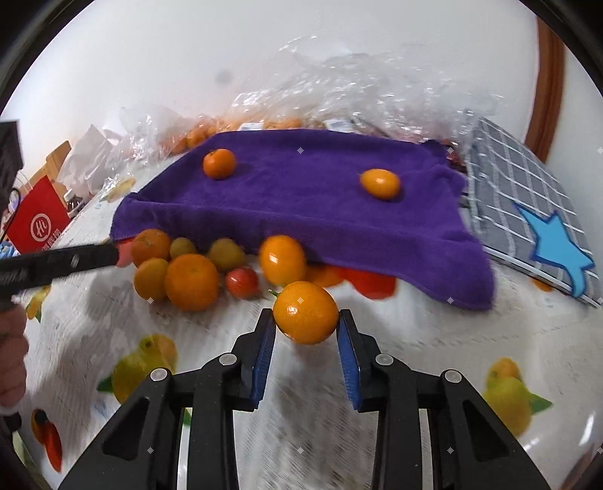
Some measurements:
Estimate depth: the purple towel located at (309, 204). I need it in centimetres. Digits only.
22.7
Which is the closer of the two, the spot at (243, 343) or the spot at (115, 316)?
spot at (243, 343)
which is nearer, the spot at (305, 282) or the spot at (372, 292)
spot at (305, 282)
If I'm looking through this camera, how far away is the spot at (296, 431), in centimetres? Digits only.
9.7
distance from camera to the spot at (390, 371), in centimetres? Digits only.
6.8
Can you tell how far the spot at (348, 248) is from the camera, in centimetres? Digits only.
16.0
